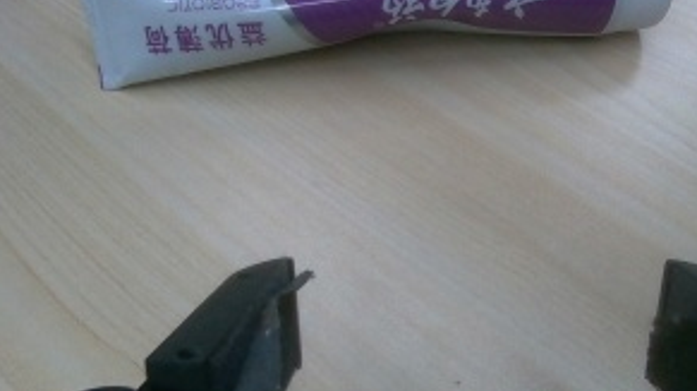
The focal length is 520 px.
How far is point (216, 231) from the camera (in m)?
0.151
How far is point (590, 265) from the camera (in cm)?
15.0
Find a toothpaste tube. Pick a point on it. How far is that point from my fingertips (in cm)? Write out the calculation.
Where the fingertips would meet: pixel (469, 284), depth ≈ 11.2 cm
Toothpaste tube: pixel (183, 20), depth ≈ 16.3 cm
Ahead = object depth − fingertip depth = 16.3 − 11.2 = 5.1 cm
Right of the fingertips ≈ -8.6 cm
Down from the fingertips ≈ -8.0 cm
Distance = √(ahead² + right² + down²) = √(5.1² + (-8.6)² + (-8.0)²) = 12.8 cm
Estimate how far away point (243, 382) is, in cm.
7.0
